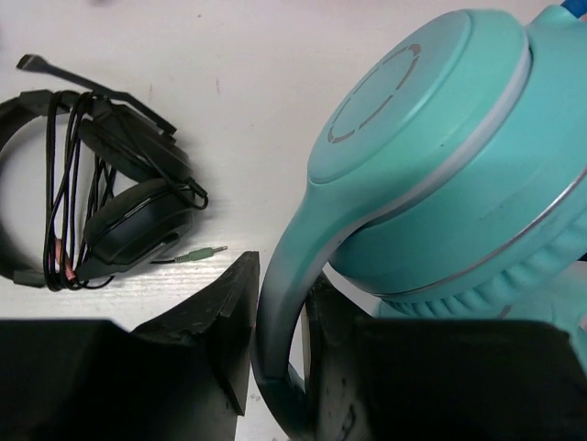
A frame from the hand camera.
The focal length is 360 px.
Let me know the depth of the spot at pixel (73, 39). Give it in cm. 34 centimetres
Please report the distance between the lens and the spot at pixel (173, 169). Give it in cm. 28 centimetres
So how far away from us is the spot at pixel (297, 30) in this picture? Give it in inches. 15 inches
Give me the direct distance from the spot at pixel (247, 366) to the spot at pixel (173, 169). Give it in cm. 20 centimetres
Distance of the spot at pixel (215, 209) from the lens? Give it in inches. 13 inches
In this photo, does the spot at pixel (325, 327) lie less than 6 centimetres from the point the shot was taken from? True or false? false
